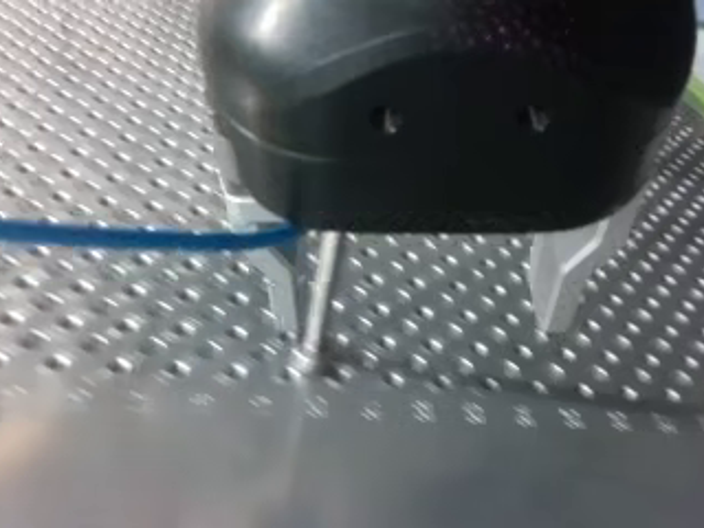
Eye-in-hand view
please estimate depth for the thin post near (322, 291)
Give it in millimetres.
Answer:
235mm
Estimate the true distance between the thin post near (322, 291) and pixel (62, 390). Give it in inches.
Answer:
3.6in
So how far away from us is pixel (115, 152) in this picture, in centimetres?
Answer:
34.6cm
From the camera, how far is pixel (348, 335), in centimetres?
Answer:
26.9cm
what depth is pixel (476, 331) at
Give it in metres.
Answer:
0.286m
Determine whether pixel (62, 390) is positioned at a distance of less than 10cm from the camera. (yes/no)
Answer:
No
